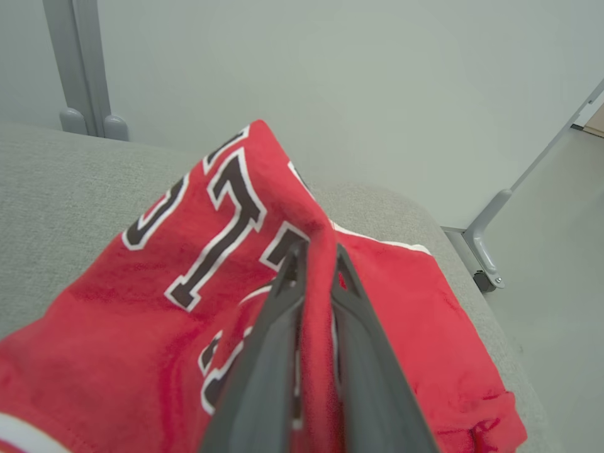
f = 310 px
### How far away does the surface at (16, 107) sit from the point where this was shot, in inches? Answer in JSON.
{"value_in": 21.5}

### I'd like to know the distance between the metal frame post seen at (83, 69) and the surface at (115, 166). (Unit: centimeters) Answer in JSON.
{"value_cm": 36.0}

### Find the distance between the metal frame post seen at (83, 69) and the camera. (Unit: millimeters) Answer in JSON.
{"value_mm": 527}

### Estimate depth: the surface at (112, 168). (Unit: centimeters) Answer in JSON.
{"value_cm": 30.4}

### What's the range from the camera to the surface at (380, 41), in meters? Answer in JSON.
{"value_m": 0.554}

